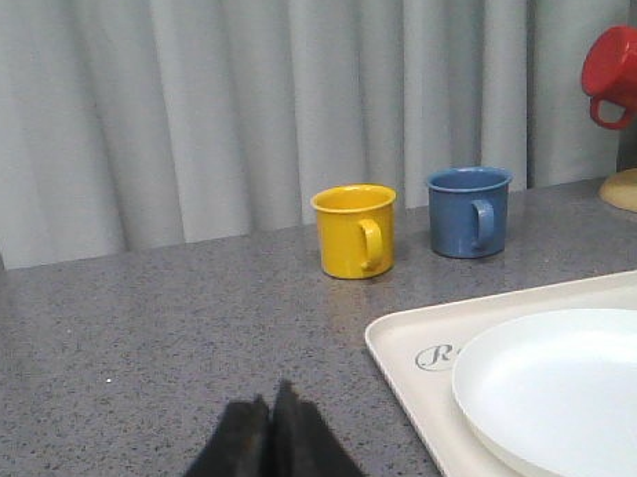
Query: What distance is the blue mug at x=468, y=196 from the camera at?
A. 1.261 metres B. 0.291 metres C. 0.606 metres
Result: C. 0.606 metres
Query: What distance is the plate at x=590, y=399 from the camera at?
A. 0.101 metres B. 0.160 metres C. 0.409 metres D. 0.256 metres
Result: C. 0.409 metres
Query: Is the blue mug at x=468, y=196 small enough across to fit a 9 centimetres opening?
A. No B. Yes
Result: B. Yes
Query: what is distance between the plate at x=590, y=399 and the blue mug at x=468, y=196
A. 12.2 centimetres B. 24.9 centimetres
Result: B. 24.9 centimetres
